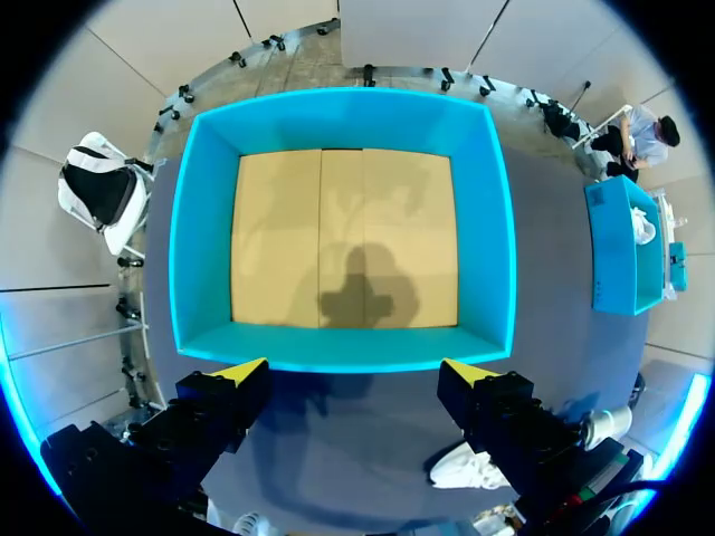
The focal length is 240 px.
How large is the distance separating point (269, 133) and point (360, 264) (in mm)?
237

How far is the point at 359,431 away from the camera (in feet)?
1.135

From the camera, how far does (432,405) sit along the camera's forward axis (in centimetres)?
34.7

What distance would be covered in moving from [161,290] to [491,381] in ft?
1.663

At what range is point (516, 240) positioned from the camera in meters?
0.347

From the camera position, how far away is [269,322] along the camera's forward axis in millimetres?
339

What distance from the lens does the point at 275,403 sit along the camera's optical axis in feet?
1.131

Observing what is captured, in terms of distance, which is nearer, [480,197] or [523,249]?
[480,197]

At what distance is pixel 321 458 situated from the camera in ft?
1.135

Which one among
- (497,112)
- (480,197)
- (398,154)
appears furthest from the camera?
(497,112)

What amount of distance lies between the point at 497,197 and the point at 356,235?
0.655ft

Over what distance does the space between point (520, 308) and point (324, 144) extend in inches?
17.04

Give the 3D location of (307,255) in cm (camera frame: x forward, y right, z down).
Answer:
(34.0, -7.0, -2.7)

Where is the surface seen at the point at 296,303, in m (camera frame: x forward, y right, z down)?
(0.340, -0.087, 0.044)

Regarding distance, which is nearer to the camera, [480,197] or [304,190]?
[480,197]

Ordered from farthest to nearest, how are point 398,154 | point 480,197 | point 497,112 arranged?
point 497,112
point 398,154
point 480,197

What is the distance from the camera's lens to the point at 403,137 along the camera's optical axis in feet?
0.988

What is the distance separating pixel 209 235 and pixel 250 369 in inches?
10.34

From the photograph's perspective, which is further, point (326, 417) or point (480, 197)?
point (326, 417)

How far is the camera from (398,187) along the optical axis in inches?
13.38

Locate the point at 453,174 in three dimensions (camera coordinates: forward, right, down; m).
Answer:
(0.338, 0.158, -0.161)

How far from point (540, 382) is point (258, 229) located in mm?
619

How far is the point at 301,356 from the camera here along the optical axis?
0.224 meters
